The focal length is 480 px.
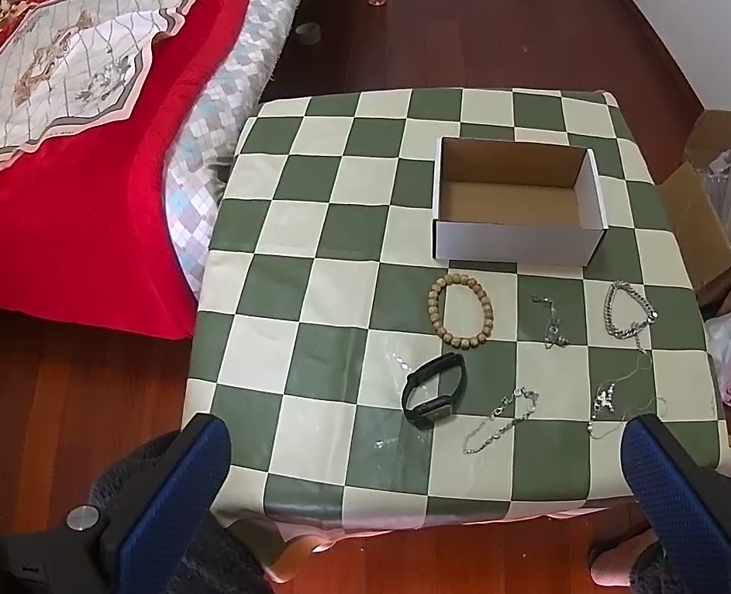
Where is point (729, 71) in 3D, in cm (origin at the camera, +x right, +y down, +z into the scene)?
(100.6, -63.5, 93.0)

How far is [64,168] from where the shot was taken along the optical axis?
603 mm

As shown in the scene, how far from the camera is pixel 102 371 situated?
101.4 centimetres

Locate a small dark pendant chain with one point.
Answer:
[552, 322]

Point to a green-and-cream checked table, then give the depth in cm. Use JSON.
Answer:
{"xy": [296, 295], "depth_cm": 52.4}

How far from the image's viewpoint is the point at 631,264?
492 mm

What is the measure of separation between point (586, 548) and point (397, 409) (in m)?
0.578

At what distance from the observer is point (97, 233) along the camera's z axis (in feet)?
2.046

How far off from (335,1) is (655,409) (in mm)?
1883

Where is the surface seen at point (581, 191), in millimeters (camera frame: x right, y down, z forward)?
(256, -126, 516)

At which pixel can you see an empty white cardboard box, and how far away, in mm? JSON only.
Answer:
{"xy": [517, 200], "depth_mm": 549}

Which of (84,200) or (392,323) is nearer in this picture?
(392,323)

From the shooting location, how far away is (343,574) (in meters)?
0.758

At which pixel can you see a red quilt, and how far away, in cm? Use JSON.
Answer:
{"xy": [32, 124], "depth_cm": 72.4}

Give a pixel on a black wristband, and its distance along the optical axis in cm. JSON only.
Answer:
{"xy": [436, 390], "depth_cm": 45.4}

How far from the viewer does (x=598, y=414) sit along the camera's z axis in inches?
16.47

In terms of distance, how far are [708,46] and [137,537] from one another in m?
1.625

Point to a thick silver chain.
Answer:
(627,311)

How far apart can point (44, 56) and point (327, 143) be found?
90.3cm

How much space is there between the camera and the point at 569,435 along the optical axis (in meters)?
0.414

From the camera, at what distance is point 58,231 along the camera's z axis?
0.629 m

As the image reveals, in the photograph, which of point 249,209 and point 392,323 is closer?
point 392,323

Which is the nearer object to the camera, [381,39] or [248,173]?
[248,173]
